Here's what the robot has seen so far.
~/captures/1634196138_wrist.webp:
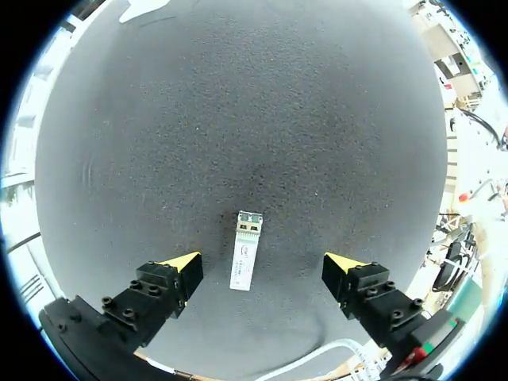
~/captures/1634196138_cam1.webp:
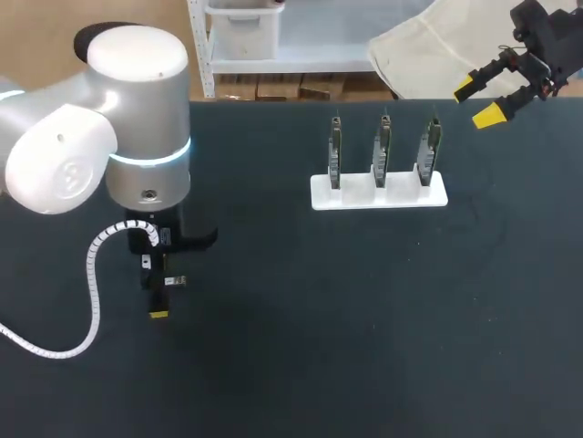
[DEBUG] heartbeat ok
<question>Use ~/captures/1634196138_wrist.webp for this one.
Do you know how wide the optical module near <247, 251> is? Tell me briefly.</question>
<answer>1.3 cm, roughly.</answer>
